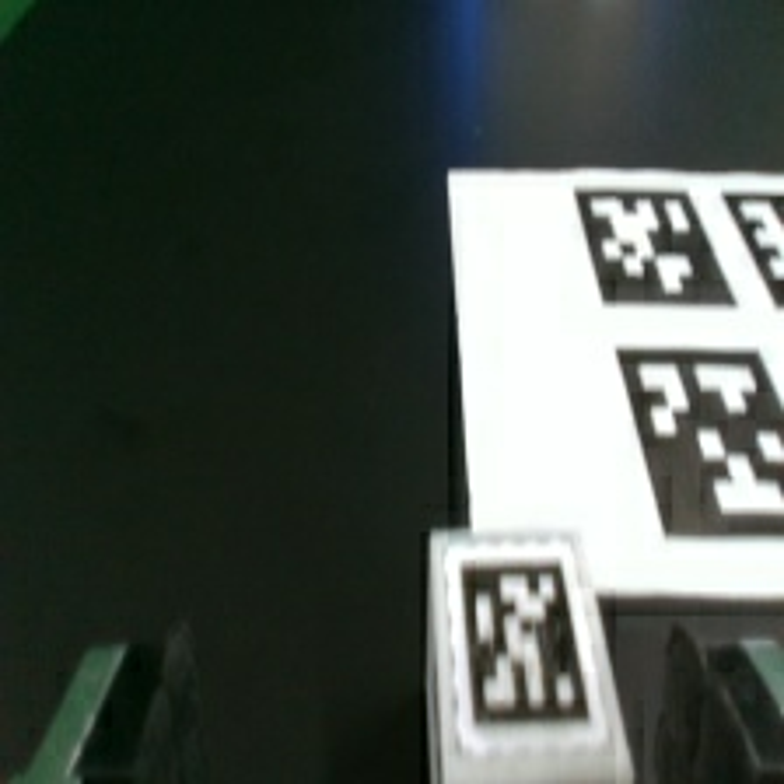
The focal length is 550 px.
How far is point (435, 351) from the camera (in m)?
0.186
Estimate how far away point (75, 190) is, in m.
0.237
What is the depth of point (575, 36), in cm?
31.3
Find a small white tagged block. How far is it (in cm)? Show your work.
Position in the image: (519, 691)
Edge pixels: (428, 658), (607, 658)
Apparent size = 607 - 428 = 179 px
Real size ≈ 3.1 cm
Distance from the camera = focal length × real size / apparent size = 550 × 3.1 / 179 = 9.5 cm
